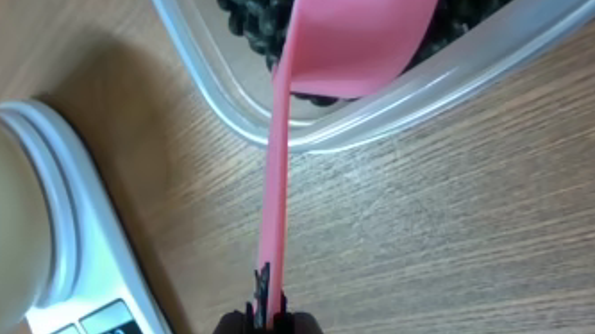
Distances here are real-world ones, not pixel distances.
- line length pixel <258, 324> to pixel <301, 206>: 0.179 m
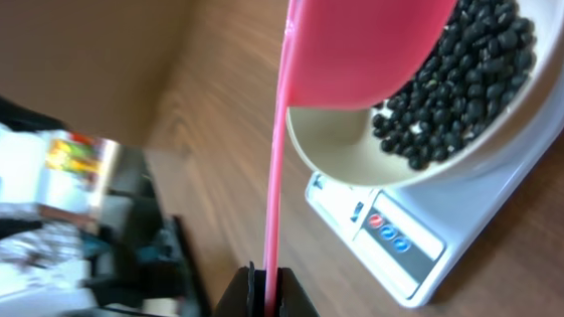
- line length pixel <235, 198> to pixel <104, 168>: 1.869 m
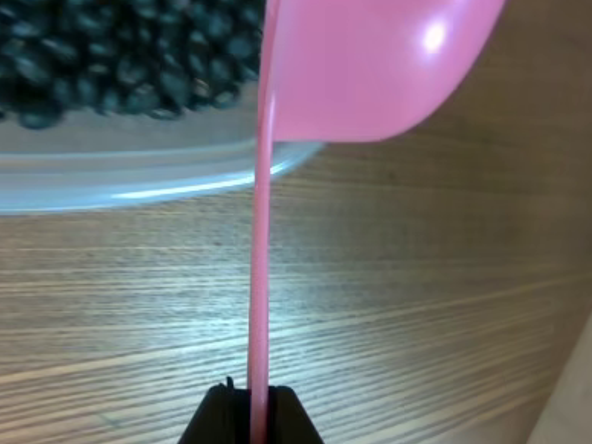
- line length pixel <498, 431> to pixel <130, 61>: 0.479 m
